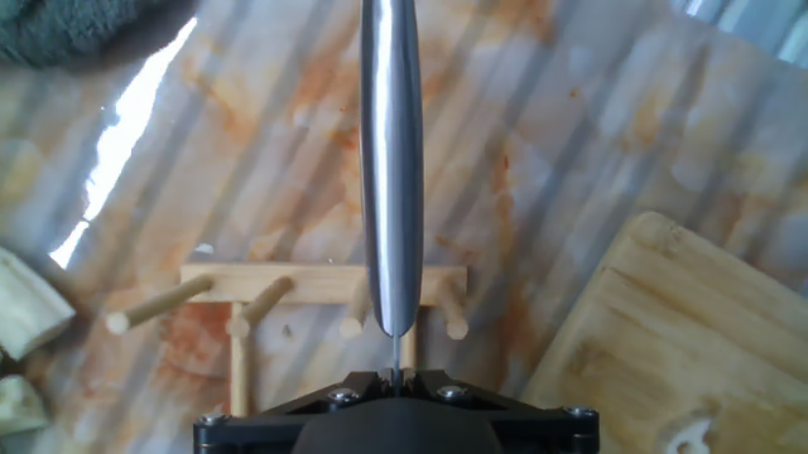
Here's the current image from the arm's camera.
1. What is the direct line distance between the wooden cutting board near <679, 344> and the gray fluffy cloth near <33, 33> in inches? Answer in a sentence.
The estimated distance from the gray fluffy cloth near <33, 33> to the wooden cutting board near <679, 344> is 14.4 in.
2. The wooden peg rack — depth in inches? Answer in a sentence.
From the lens, the wooden peg rack is about 12.2 in away.
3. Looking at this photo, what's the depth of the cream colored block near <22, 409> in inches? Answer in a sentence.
Along the camera's viewing axis, the cream colored block near <22, 409> is 12.3 in out.
